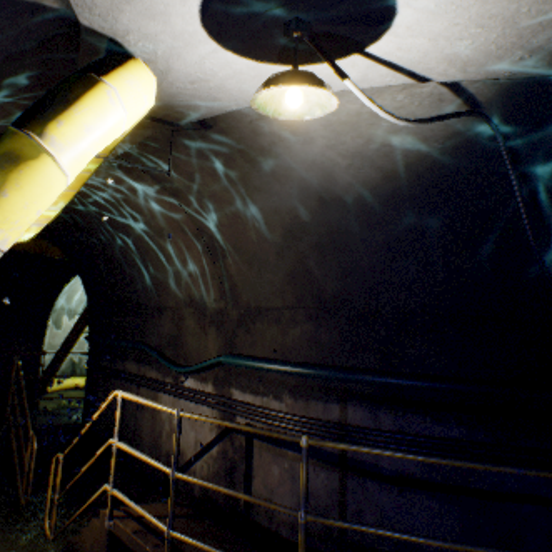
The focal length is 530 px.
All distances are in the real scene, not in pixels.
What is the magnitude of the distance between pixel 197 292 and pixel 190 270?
0.31 m

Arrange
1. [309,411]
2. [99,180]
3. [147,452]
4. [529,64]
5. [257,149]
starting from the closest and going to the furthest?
[529,64] → [257,149] → [309,411] → [99,180] → [147,452]

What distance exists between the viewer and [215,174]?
17.9 ft

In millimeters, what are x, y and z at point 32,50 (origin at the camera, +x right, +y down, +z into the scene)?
(-1710, -1578, 3397)

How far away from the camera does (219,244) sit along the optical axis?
21.0ft

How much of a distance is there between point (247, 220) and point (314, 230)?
800 mm

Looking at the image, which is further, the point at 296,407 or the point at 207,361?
the point at 207,361

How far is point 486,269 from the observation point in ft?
16.5

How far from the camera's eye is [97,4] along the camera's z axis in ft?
9.18

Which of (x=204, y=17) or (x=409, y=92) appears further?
(x=409, y=92)

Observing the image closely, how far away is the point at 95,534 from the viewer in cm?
597

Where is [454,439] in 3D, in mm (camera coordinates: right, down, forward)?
(1514, 1382, 5132)

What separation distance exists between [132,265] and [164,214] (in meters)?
2.01

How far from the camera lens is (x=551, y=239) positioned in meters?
4.88

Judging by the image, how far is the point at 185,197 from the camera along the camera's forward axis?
6.18 metres

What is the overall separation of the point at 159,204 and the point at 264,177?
201cm

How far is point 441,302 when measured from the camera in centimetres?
518

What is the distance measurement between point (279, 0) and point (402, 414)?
3.86 metres

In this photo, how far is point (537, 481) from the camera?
5077 mm

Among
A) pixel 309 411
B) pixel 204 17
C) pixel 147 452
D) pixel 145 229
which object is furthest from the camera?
pixel 147 452

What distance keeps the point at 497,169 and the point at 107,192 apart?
191 inches

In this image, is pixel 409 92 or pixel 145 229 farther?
pixel 145 229

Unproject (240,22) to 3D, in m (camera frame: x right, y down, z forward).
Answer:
(-0.21, -1.51, 2.99)
